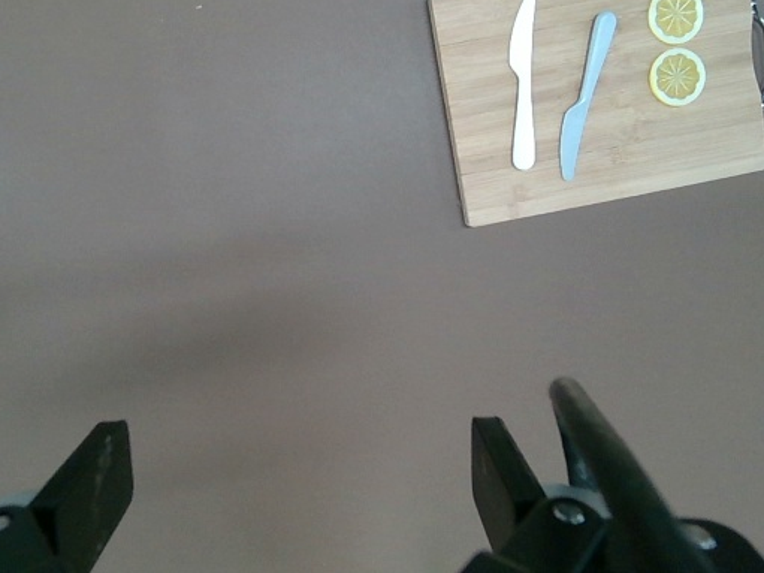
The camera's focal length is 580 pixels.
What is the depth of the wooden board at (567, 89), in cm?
61.2
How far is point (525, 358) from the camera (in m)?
0.625
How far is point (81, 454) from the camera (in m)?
0.130
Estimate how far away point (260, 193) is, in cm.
59.4
